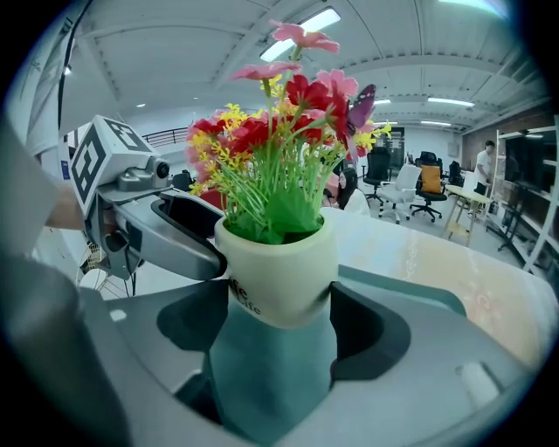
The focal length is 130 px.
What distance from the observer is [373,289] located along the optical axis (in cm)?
15.4

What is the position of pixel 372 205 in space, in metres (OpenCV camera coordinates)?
(1.910, -0.285, 2.372)

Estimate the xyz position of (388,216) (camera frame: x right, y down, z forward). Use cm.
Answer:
(181.7, -5.8, 183.9)

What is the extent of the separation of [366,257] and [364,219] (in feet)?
0.572

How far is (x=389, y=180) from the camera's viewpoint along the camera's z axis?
2.279 m

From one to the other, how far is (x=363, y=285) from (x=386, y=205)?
282.6cm

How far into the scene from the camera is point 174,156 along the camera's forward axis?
640.3 cm

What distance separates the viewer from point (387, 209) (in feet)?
6.327

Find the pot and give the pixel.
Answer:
(280, 270)

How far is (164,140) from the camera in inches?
217.83

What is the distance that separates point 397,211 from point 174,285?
2.697 meters

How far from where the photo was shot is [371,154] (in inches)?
95.28

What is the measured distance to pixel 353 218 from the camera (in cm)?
35.7

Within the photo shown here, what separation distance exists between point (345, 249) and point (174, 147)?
9.650 m

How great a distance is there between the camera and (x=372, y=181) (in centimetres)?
232.9
